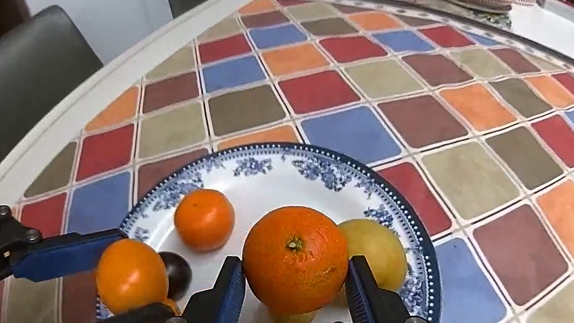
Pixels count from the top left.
### How much distance separates the camera from the tangerine at (296, 260)? Tell me briefly.
The depth is 0.106 m.

### I'm curious how wide the tangerine at (296, 260) is. Tell me briefly.
My estimate is 0.041 m.

